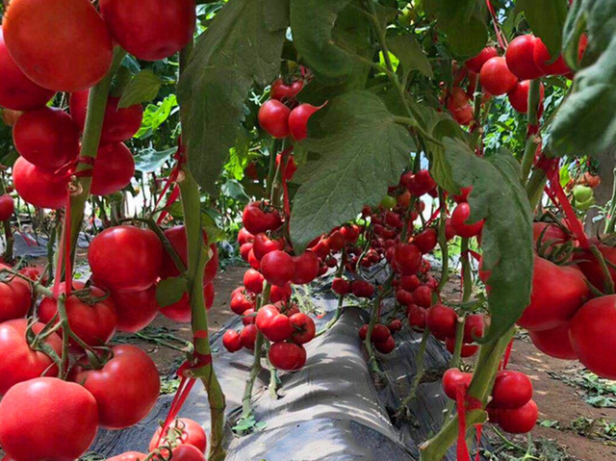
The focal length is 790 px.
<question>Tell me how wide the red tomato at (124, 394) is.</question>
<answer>around 8.0 cm</answer>
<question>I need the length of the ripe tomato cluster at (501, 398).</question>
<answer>around 15.0 cm</answer>
